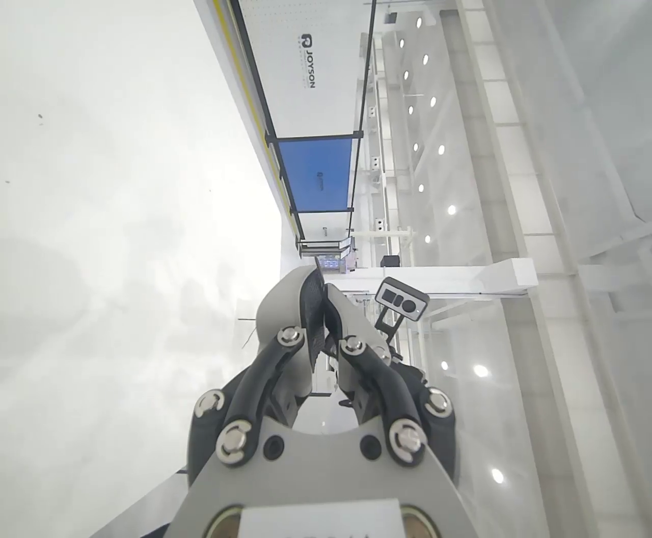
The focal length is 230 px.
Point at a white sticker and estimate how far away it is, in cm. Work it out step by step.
Position in the image: (356, 518)
Endpoints: (241, 518), (401, 518)
Size in the image = 401 - 241 = 160 px
Actual size ≈ 3.3 cm
Depth = focal length * actual size / size in the image = 230 * 3.3 / 160 = 4.7 cm
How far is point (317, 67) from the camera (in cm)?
185.9
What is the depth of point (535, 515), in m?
2.699
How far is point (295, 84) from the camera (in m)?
1.977
